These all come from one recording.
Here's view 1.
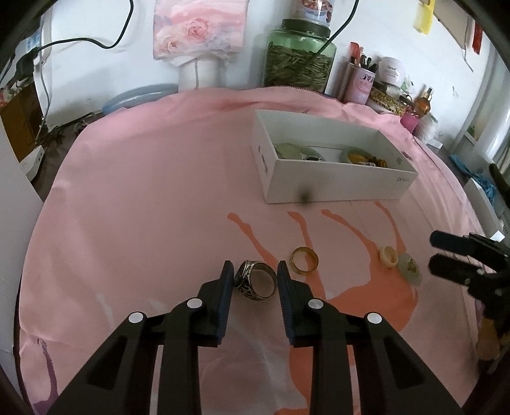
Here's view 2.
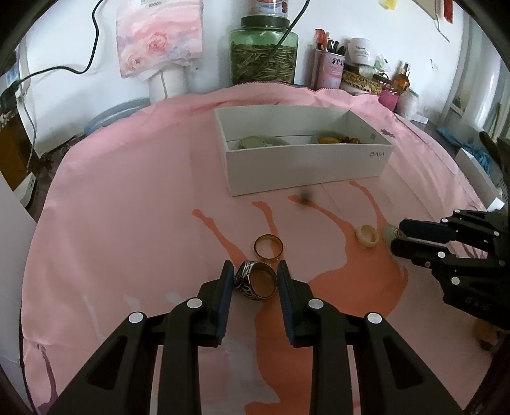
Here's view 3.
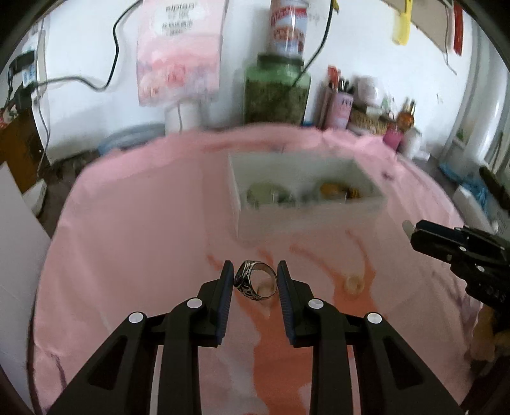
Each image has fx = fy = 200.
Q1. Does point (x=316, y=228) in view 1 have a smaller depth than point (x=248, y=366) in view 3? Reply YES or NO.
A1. NO

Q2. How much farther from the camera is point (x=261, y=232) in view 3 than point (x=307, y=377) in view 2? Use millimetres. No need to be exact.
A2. 104

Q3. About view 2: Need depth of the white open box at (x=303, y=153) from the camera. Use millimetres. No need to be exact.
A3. 152

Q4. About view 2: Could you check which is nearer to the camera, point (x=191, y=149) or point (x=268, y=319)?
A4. point (x=268, y=319)

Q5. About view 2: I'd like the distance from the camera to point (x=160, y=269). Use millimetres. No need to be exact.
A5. 126

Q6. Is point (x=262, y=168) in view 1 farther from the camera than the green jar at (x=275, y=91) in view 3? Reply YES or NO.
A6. NO

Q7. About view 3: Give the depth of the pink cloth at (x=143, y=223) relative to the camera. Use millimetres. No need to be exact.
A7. 197

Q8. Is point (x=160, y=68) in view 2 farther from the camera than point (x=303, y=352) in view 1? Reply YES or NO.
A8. YES

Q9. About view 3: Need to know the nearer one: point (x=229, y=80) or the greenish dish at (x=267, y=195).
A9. greenish dish at (x=267, y=195)

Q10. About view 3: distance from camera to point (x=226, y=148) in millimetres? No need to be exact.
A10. 288

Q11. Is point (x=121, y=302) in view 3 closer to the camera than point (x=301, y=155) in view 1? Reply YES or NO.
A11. YES

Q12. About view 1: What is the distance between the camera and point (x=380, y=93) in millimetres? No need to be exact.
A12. 299

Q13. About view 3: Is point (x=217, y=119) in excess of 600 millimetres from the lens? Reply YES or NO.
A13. NO

